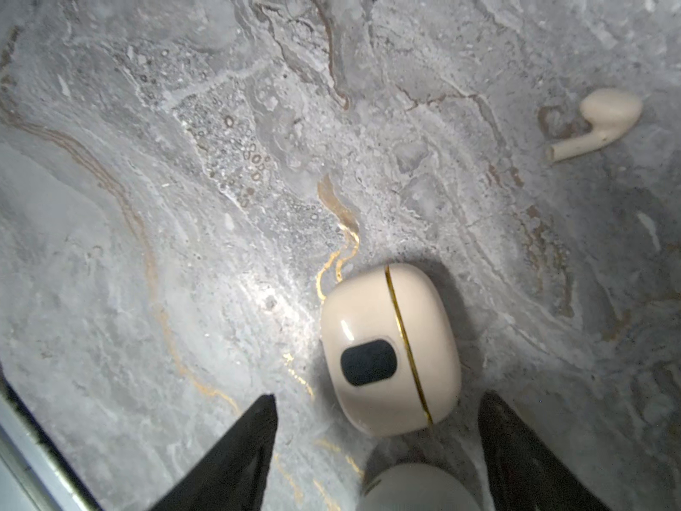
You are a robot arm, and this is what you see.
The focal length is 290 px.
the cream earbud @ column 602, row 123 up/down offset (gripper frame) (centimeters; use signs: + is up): 8.0
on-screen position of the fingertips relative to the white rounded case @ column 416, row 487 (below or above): above
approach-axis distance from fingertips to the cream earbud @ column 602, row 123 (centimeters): 5.0
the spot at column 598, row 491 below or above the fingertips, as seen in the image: below
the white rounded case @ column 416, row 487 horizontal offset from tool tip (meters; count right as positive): 0.012
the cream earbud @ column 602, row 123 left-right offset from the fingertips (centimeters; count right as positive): 8.0
